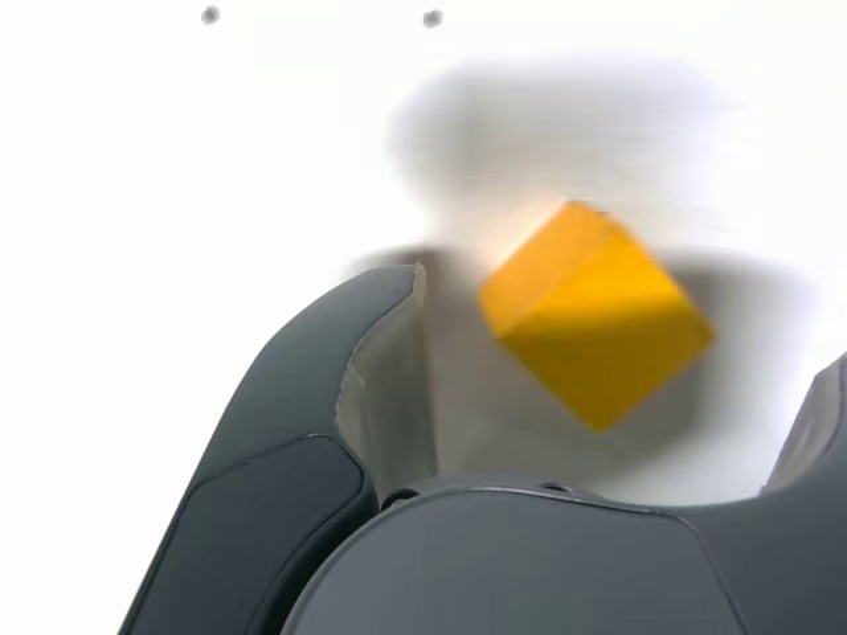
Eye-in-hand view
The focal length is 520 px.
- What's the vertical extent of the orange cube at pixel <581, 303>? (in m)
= 0.039
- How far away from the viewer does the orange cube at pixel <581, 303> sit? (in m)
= 0.124
